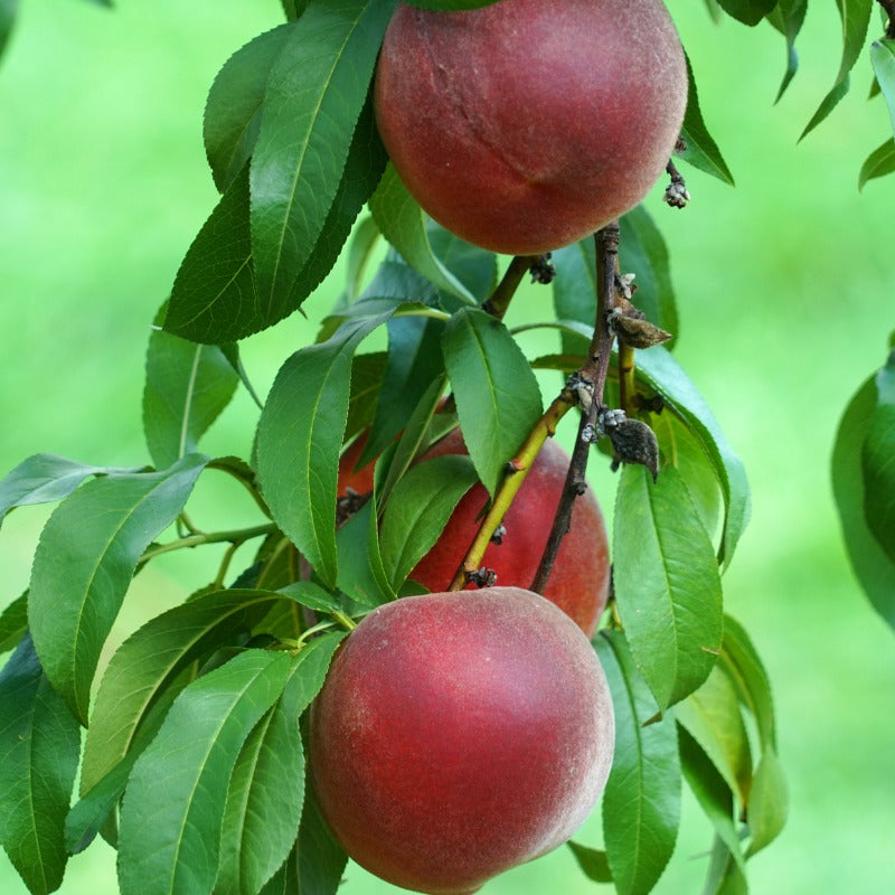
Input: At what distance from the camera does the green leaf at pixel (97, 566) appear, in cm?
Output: 50.6 centimeters
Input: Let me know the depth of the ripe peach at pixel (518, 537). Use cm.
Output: 53.4 centimeters
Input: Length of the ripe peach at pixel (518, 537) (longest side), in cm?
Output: 7.1 centimeters
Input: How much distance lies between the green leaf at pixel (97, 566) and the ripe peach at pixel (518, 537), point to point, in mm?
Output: 103 millimeters
